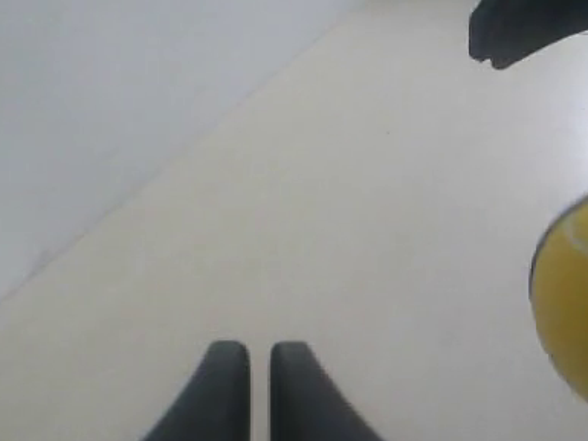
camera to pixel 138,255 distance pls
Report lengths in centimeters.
The camera is 57.8 cm from pixel 138,255.
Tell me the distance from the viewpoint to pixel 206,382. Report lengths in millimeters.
It's roughly 94 mm from the lens.
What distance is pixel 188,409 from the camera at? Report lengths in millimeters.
89 mm, roughly.
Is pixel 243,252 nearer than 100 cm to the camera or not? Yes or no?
Yes
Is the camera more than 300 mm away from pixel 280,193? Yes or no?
Yes
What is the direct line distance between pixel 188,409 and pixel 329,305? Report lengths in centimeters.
It comes to 42.1 cm.
